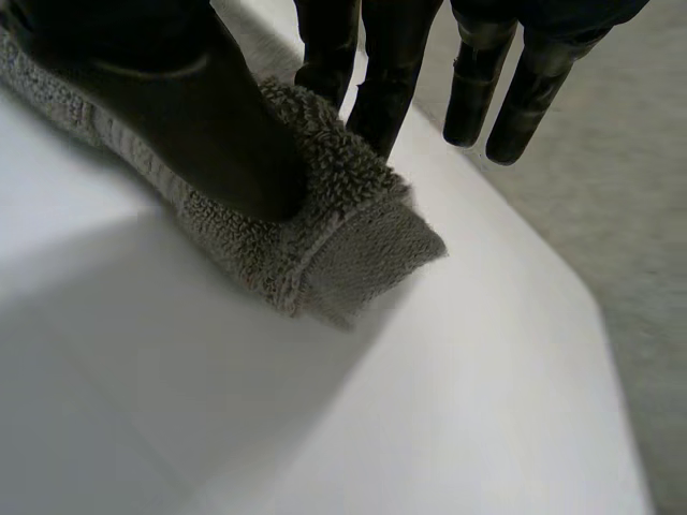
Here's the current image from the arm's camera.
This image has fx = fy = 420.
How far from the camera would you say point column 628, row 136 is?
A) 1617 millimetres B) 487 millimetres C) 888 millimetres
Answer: B
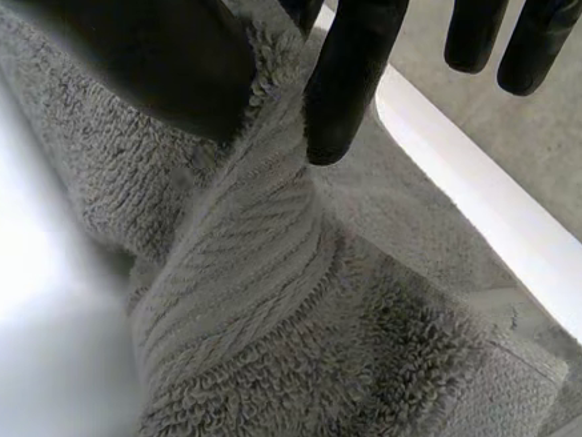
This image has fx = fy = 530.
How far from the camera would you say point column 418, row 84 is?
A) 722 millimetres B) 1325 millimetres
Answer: A
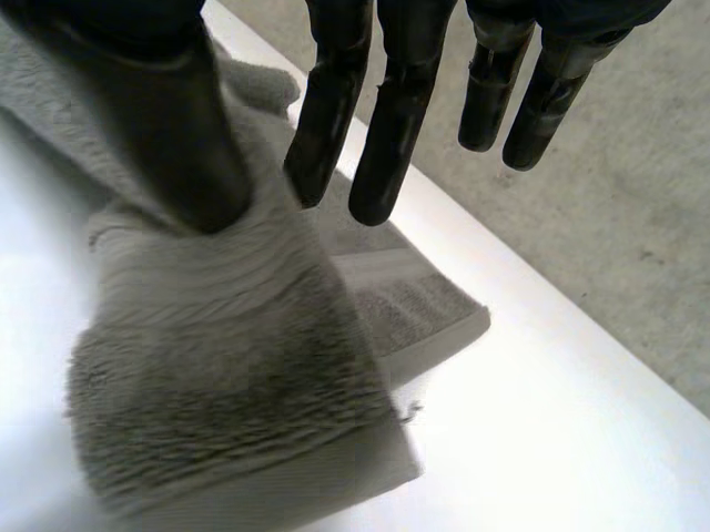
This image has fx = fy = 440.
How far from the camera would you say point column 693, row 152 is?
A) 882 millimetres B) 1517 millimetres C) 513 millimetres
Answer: C
